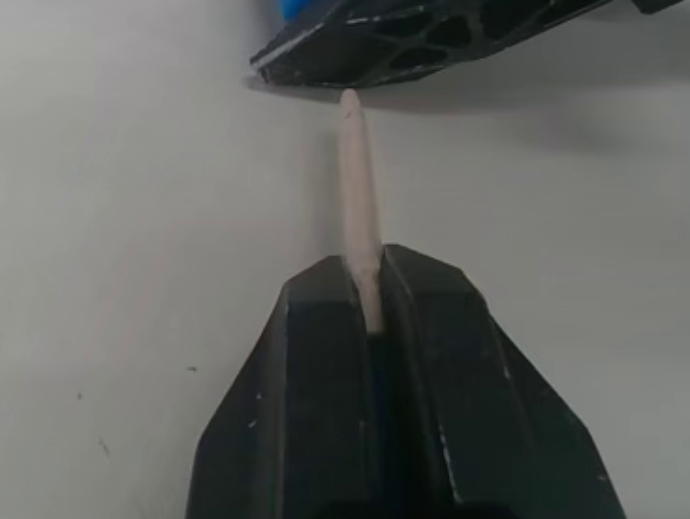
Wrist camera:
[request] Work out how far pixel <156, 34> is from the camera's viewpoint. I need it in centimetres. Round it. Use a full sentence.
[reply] From the lens, pixel <156, 34> is about 14 centimetres away.
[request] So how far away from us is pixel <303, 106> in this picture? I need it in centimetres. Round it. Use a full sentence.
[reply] From the lens, pixel <303, 106> is about 13 centimetres away.
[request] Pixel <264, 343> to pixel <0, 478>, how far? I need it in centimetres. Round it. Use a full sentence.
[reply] A string stretched from pixel <264, 343> to pixel <0, 478> would measure 4 centimetres.
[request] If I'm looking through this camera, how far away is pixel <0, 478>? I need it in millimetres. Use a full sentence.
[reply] In this image, the depth of pixel <0, 478> is roughly 95 millimetres.
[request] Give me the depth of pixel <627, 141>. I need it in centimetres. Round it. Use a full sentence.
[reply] The camera sees pixel <627, 141> at a depth of 14 centimetres.
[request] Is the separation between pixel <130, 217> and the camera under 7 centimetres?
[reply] no
